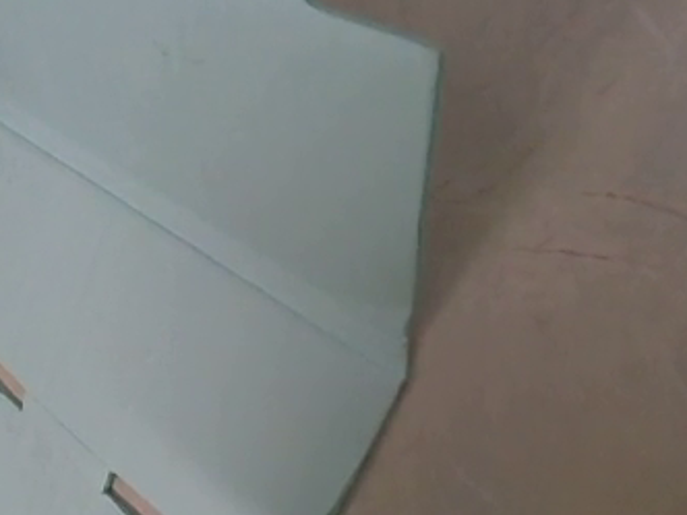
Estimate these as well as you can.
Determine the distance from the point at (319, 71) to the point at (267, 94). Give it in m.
0.009 meters

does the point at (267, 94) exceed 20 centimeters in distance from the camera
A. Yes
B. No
B

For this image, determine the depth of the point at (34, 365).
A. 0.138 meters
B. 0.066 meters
A

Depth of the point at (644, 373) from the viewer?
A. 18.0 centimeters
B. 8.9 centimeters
B

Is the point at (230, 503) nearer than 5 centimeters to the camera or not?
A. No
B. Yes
A

